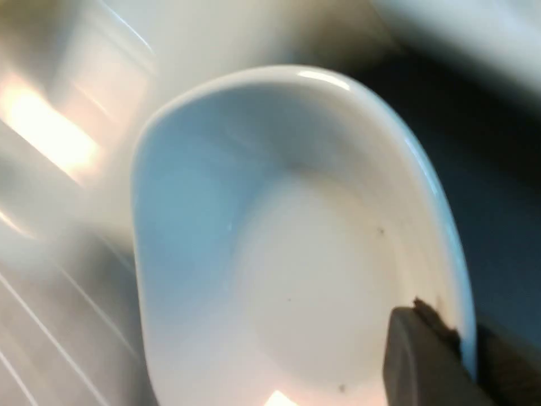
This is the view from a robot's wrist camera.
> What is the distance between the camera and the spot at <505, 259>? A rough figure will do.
317 millimetres
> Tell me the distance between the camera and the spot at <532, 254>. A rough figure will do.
313 millimetres
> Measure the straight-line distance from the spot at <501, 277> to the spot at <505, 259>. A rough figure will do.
11 millimetres
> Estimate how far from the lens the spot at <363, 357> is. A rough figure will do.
135 millimetres
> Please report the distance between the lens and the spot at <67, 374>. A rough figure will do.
369 millimetres
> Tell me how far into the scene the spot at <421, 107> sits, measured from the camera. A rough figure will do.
361 millimetres
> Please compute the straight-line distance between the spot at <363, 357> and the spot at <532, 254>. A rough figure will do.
222 millimetres
